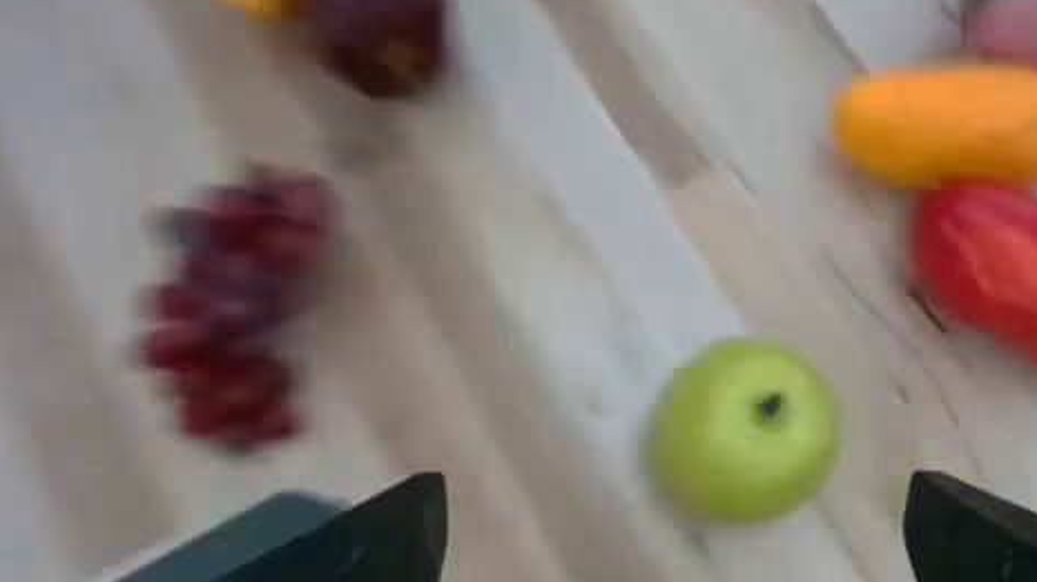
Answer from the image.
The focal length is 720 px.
Since the red fruit at <1020, 273> won't move, the green apple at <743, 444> must go to the right in the image to meet it.
The vertical direction in the picture that takes the red fruit at <1020, 273> to the green apple is down.
